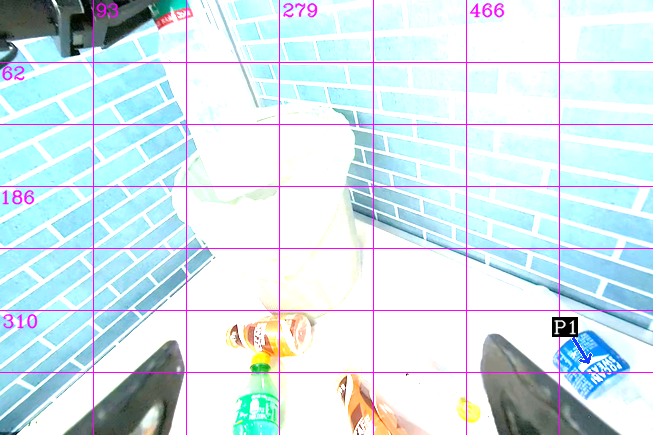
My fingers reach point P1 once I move 307 millimetres right, 249 millimetres down and 159 millimetres forward.
